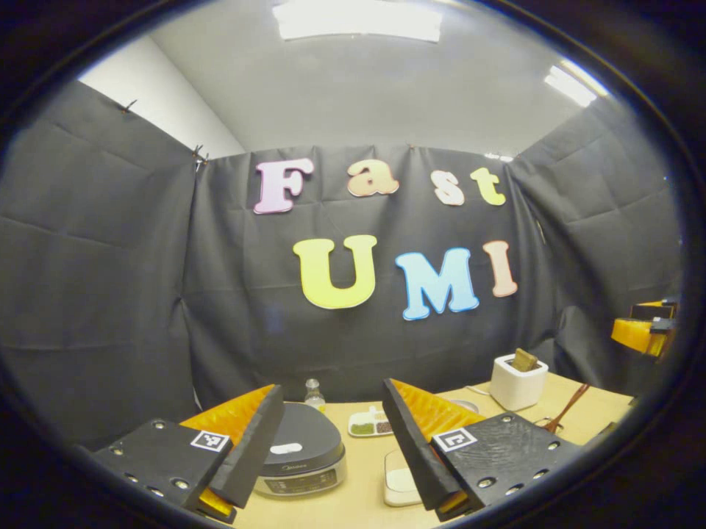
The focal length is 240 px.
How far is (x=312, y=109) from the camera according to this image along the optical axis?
2025mm

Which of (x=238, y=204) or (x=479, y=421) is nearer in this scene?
(x=479, y=421)

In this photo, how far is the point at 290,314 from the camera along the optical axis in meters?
0.885

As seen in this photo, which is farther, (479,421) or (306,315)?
(306,315)

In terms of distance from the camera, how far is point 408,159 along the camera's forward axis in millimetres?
1138

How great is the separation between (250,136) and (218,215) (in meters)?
2.340

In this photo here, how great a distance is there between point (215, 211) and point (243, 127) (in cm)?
228.0

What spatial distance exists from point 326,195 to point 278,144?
2292 millimetres

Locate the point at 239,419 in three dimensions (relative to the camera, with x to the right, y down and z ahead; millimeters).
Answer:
(-59, 97, 90)

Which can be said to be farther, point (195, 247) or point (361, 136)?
point (361, 136)

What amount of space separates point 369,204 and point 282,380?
94.2 centimetres

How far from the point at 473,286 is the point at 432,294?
22.1 cm

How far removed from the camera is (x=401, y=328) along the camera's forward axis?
89.9 cm

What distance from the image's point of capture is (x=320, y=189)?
3.452 feet

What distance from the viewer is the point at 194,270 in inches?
34.89

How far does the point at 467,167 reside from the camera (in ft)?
3.795

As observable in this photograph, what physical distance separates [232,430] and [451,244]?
107.5cm

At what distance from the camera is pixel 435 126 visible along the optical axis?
6.437 ft

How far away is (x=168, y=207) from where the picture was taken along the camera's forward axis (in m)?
0.814

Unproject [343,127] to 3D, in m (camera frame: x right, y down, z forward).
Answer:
(-0.068, -1.767, 2.249)

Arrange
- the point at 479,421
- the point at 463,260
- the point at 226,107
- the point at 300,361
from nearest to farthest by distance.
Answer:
1. the point at 479,421
2. the point at 300,361
3. the point at 463,260
4. the point at 226,107

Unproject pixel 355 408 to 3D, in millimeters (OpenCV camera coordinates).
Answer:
(21, 569, 675)

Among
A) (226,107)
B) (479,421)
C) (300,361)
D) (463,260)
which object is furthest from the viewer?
(226,107)
